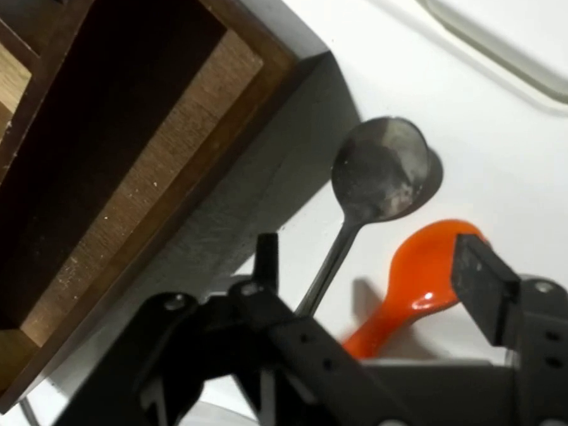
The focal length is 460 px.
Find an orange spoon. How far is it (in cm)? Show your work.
Position in the image: (426, 268)
Edges: (388, 275), (446, 309)
Size in the image = sqrt((446 - 388)^2 + (309 - 275)^2) = 67 px
Real size: about 2.9 cm
Distance = focal length * real size / size in the image = 460 * 2.9 / 67 = 19.9 cm
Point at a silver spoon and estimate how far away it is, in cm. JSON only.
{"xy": [379, 169], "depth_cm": 20.1}
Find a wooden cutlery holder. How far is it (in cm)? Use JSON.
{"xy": [167, 154], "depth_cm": 23.0}
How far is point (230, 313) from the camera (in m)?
0.116
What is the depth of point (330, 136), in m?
0.208
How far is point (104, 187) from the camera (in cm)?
25.2
